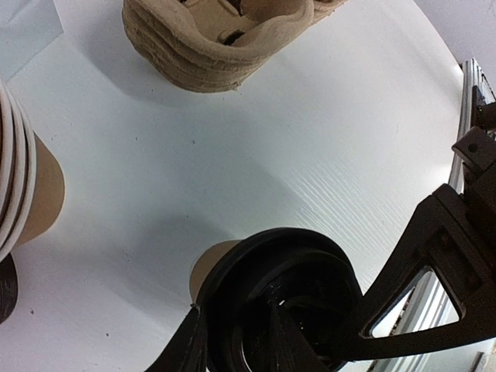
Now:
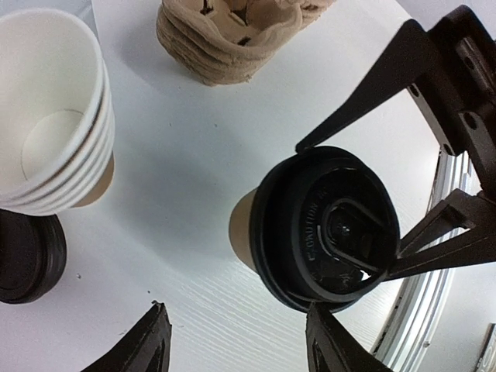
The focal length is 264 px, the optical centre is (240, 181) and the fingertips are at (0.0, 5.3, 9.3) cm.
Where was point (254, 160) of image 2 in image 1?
[237, 186]
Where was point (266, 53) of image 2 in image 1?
[260, 57]
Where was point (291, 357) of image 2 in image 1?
out of view
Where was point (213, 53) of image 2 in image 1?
[185, 54]
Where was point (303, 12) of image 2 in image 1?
[315, 5]
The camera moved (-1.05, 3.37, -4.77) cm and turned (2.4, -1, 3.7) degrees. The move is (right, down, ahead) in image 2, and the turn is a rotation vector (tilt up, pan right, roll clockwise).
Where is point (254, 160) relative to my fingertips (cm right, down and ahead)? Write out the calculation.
Match in image 1: (237, 186)
Lens distortion: small
With the camera's turn undone = (237, 186) rotated by (-2.4, 1, -3.7) degrees = (242, 197)
Disparity in y = 197 - 160 = 37 px
Pixels from centre = 197 - 181 = 16 px
Depth = (focal length * move down - pixels from centre * move ahead) / disparity = (264 * 3.37 - 16 * (-4.77)) / 37 = (889.68 - (-76.32)) / 37 = 966 / 37 = 26.1 cm
Right of the camera = (x - centre x) * depth / focal length = (254 - 240) * 26.1 / 264 = 1.4 cm
Down from the camera = (y - centre y) * depth / focal length = (160 - 181) * 26.1 / 264 = -2.1 cm
Offset = (right, down, depth) - fingertips = (1.4, -2.1, 26.1) - (0.0, 5.3, 9.3) = (1.4, -7.4, 16.8) cm
Between the fingers? no
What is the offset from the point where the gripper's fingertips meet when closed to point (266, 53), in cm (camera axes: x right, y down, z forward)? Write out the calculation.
Match in image 1: (260, 57)
Lens distortion: too large to triangulate
Depth ≈ 17.5 cm
Right of the camera ≈ 1.9 cm
Down from the camera ≈ -9.2 cm
Offset = (right, down, depth) - fingertips = (1.9, -9.2, 17.5) - (0.0, 5.3, 9.3) = (1.9, -14.5, 8.2) cm
Between the fingers? no
